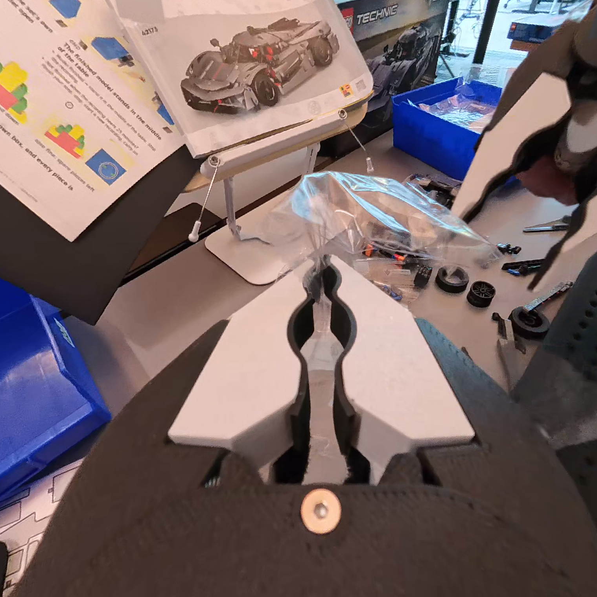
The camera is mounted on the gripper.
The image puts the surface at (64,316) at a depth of 479mm.
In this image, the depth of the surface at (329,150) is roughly 700mm.
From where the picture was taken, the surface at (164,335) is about 437mm away.
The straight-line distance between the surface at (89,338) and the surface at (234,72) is 382mm.
